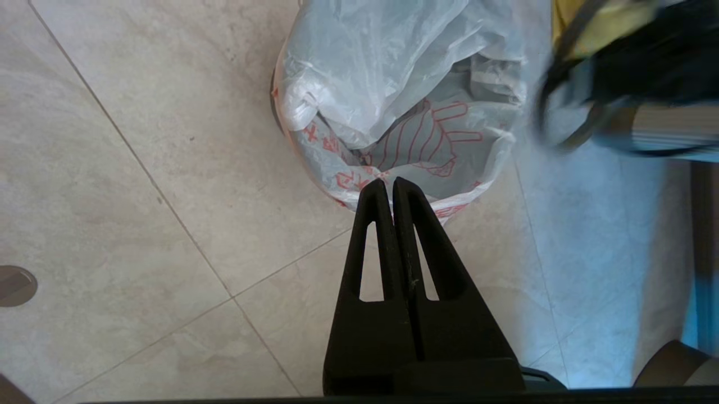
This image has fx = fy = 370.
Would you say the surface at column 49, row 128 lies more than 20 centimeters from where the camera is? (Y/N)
Y

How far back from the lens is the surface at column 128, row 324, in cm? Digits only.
56.2

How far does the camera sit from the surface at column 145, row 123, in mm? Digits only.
506

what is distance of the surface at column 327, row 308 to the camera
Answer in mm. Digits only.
677

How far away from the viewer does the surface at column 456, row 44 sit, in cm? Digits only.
34.8

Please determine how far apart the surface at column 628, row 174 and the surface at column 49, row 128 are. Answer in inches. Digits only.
45.1

